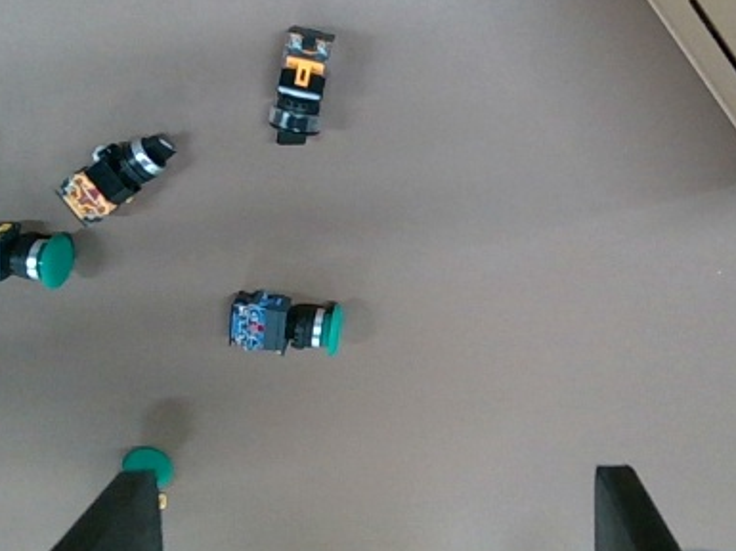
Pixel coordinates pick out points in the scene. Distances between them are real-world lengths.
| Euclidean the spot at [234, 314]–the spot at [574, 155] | 26.9 cm |
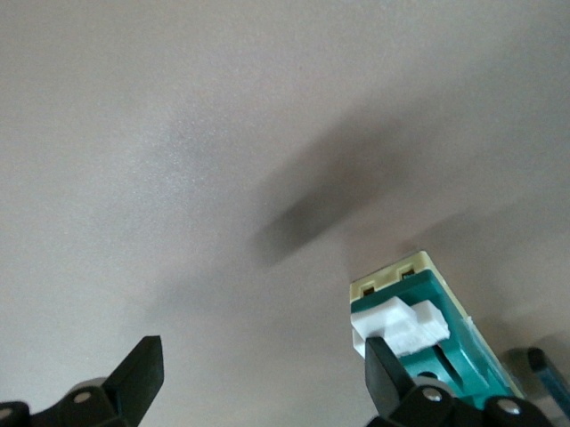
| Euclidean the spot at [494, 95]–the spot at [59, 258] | 26.0 cm |
